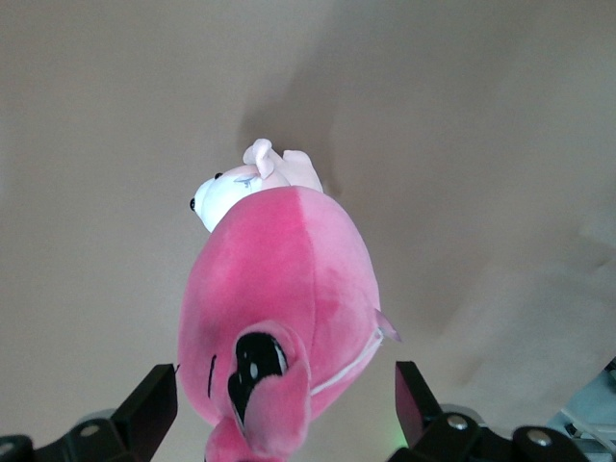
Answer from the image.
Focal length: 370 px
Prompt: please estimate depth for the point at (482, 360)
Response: 71.4 centimetres

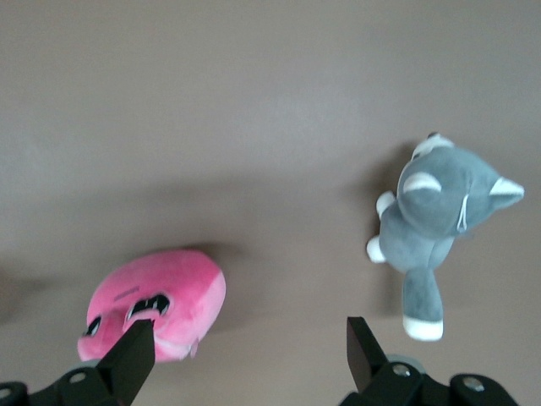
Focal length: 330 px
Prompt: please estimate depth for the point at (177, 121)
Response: 48.7 centimetres

